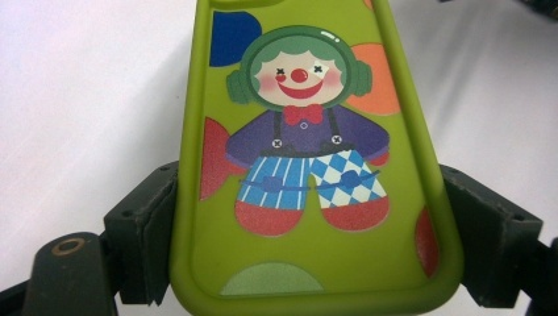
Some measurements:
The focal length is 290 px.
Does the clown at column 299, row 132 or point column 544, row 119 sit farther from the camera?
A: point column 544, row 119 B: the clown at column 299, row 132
A
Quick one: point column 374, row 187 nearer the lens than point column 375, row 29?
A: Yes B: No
A
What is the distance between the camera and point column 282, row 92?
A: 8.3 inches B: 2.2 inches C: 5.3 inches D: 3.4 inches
D
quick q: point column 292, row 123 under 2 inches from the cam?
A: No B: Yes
A
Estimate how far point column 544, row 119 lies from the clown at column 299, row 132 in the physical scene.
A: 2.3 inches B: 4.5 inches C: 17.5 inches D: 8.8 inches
D
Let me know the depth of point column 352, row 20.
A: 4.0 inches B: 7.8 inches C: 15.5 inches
A
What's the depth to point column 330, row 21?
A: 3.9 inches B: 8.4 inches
A
